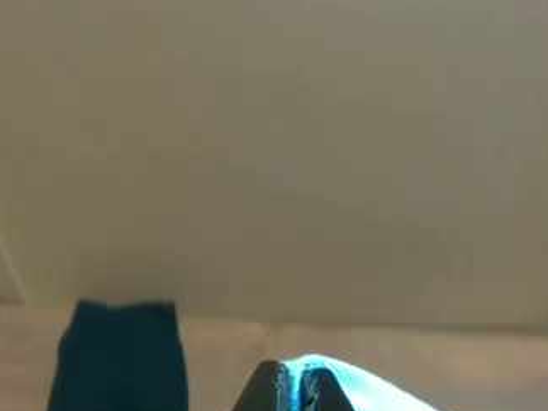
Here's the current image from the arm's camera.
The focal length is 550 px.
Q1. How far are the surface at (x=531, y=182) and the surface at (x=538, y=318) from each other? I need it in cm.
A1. 26.5

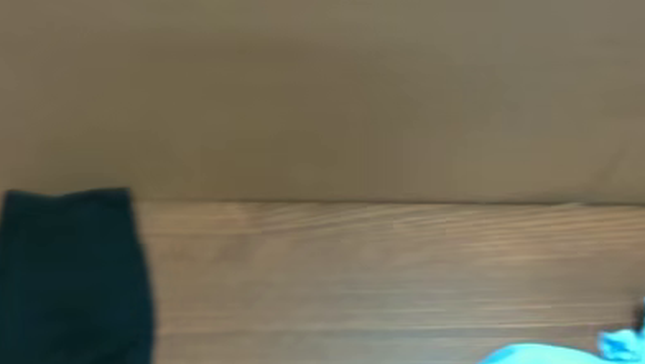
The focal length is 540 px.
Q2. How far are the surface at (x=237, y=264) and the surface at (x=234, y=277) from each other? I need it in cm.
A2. 1.7

